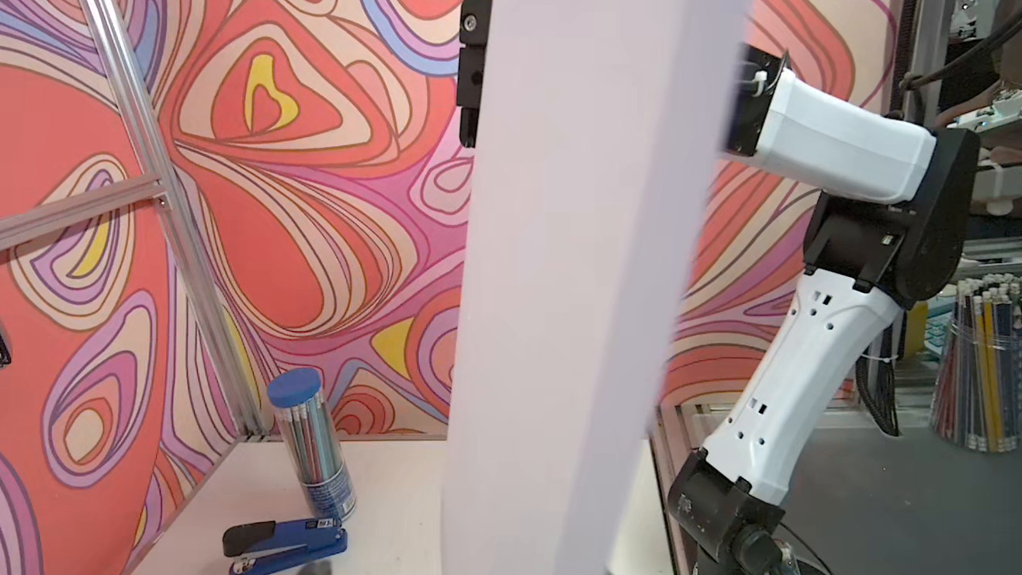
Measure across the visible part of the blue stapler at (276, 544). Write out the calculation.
True span ≈ 15.2 cm
Edge pixels: (226, 557), (343, 527)
Apparent span = √((343 − 226)² + (557 − 527)²) = 121 px
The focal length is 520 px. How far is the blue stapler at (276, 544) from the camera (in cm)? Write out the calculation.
Depth = focal length × true span ÷ apparent span = 520 × 15.2 ÷ 121 = 65.3 cm
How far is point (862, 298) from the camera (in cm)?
39.9
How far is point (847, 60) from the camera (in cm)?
59.7
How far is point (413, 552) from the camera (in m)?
0.65
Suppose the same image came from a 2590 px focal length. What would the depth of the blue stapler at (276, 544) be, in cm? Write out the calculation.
Depth = focal length × true span ÷ apparent span = 2590 × 15.2 ÷ 121 = 325.4 cm
